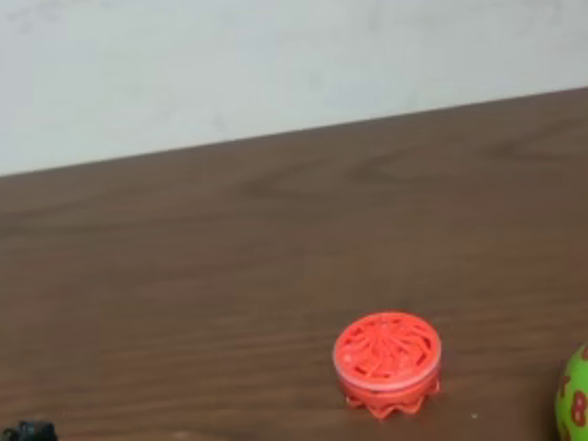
Which half of the photo should I crop off to keep the orange disc, right or left?
Left.
If the orange disc were slid sideways to the farther side edge of the photo, which edge would it reach, left or right?
Left.
